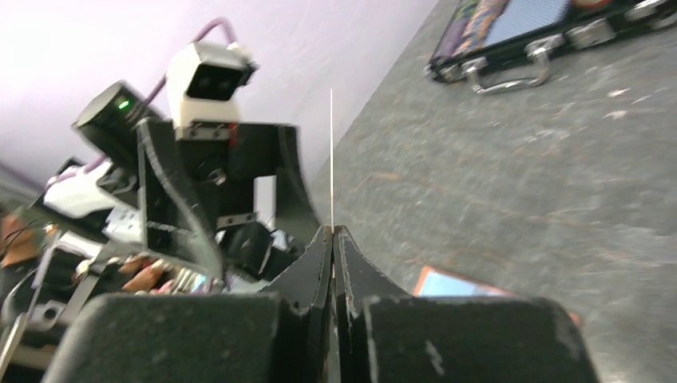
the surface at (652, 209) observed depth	237 mm
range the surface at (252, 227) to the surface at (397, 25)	565 mm
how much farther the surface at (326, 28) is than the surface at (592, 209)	477 mm
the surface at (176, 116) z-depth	277 mm
